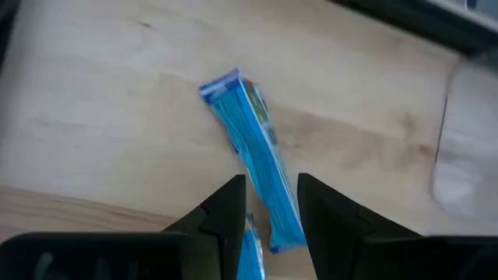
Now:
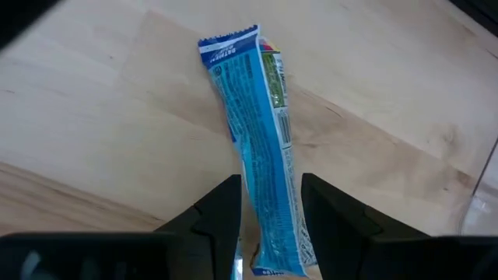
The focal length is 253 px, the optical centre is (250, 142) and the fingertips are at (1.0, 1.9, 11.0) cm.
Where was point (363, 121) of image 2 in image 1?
[332, 120]
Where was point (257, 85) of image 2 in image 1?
[247, 111]
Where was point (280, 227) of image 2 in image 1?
[283, 209]
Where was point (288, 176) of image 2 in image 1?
[281, 171]
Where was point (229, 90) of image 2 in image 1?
[227, 118]
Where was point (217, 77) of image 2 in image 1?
[217, 110]
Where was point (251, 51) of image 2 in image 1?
[238, 88]
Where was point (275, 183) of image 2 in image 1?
[272, 177]
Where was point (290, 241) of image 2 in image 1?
[292, 216]
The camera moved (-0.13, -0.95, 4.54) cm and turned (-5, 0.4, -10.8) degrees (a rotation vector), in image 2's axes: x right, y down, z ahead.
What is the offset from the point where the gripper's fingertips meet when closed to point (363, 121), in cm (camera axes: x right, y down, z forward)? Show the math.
Same point in image 1: (332, 120)
Lens distortion: small
Without the rotation = (332, 120) rotated by (5, -0.4, 10.8) degrees = (336, 114)
Shift in x = 336 − 363 = -27 px
Pixels from centre = 336 − 250 = 86 px
Depth = (focal length × move right − pixels from centre × move ahead) / shift = (253 × (-0.13) − 86 × 4.54) / (-27) = (-32.89 − 390.44) / (-27) = -423.33 / (-27) = 15.7 cm
Right of the camera = (x − centre x) × depth / focal length = (363 − 250) × 15.7 / 253 = 7.0 cm
Down from the camera = (y − centre y) × depth / focal length = (121 − 142) × 15.7 / 253 = -1.3 cm
From the fingertips = (right, down, depth) − fingertips = (7.0, -1.3, 15.7) − (1.0, 1.9, 11.0) = (6.0, -3.2, 4.7) cm
Would closing now pinch that exact spot? no
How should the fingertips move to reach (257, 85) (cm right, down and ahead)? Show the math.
Same point in image 1: (247, 111)
Lens distortion: small
Without the rotation = (247, 111) rotated by (5, -0.4, 10.8) degrees = (253, 88)
Shift in x = 253 − 257 = -4 px, too small to triangulate
Depth by eye ≈ 12.0 cm
Right of the camera = (x − centre x) × depth / focal length = (257 − 250) × 12.0 / 253 = 0.3 cm
Down from the camera = (y − centre y) × depth / focal length = (85 − 142) × 12.0 / 253 = -2.7 cm
From the fingertips = (right, down, depth) − fingertips = (0.3, -2.7, 12.0) − (1.0, 1.9, 11.0) = (-0.7, -4.6, 1.0) cm
Would closing now pinch that exact spot? no
